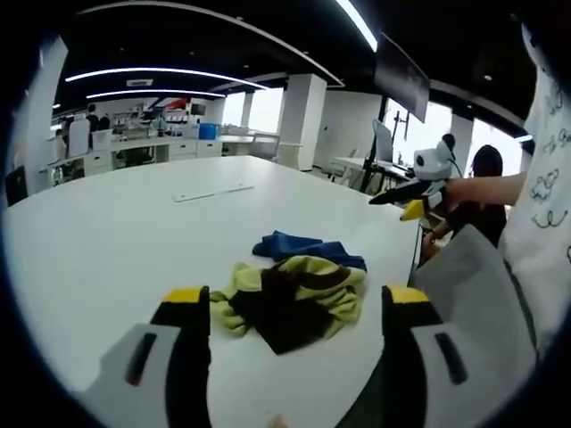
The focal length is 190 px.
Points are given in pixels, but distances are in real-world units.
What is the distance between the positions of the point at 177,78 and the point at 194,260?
22.503 feet

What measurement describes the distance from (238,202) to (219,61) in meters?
5.075

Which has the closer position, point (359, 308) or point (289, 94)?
point (359, 308)

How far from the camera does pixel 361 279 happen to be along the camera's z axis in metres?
0.260

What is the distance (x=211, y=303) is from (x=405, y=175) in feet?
3.231

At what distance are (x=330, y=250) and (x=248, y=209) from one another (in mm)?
279

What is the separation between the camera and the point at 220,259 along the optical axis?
30.0 centimetres

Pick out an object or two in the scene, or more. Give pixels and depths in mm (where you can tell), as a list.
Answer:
- thin pale strip (212,192): 572 mm
- broad white table (107,232)
- person (546,178)

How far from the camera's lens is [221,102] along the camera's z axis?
6.262 meters

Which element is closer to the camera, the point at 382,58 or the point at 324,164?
the point at 382,58

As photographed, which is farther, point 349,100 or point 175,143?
point 349,100

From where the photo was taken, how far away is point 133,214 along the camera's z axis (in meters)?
0.352

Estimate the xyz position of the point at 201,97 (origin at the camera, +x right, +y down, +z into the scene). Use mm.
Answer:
(-3662, -4388, 5840)

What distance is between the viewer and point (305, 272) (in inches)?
8.23

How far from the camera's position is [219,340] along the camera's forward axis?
0.543 ft

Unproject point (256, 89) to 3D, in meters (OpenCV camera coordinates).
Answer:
(-1.306, -4.179, 5.574)

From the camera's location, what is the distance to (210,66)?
370.7cm

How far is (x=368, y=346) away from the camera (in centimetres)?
18.1
